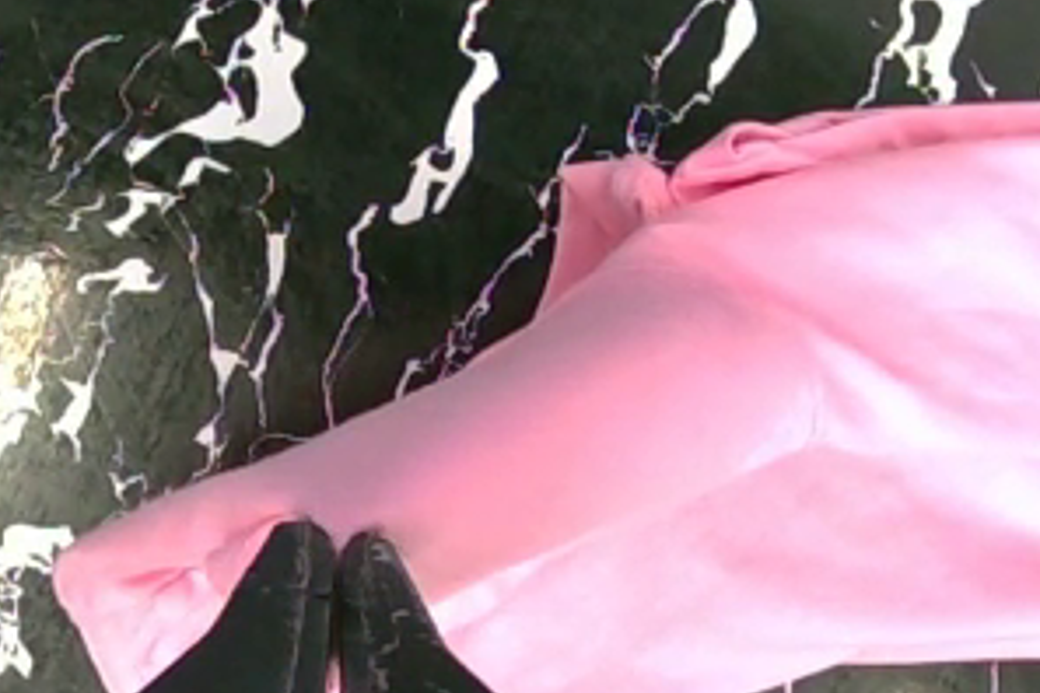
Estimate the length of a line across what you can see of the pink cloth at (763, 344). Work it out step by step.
Real span ≈ 14.3 cm
Edge pixels: (742, 127), (796, 674)
Span in the image = √((796 - 742)² + (674 - 127)²) = 550 px
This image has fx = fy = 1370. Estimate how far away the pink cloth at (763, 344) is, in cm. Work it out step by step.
Distance = focal length · real span / span in the image = 1370 · 14.3 / 550 = 35.6 cm
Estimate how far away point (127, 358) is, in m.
0.372
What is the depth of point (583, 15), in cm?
37.2
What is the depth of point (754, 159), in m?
0.348
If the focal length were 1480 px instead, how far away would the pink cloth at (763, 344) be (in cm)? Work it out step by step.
Distance = focal length · real span / span in the image = 1480 · 14.3 / 550 = 38.5 cm
